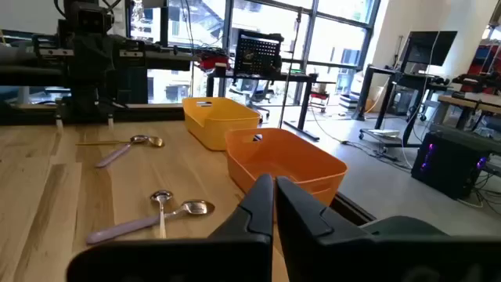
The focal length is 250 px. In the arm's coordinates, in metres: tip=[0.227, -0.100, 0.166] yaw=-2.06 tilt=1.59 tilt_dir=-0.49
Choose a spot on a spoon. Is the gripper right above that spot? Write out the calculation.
Spoon: pixel (197, 207)
Where the gripper would land: below the image
Offset right in the image: about -0.072 m
Offset up in the image: about 0.221 m
Image right, in the arm's axes = (cos(yaw), sin(yaw)) = (cos(-2.06), sin(-2.06)) = (-0.470, -0.883)
Image up, in the arm's axes = (-sin(yaw), cos(yaw)) = (0.883, -0.470)
Move = offset right * image right + offset up * image up = -0.072 * (-0.470, -0.883) + 0.221 * (0.883, -0.470) = (0.229, -0.040) m
New position = tip + move = (0.227, -0.100) + (0.229, -0.040) = (0.456, -0.140) m
Distance to move = sqrt(0.229^2 + (-0.040)^2) = 0.232 m
Lined up (within 0.02 m)? 0.232 >= 0.02, so no
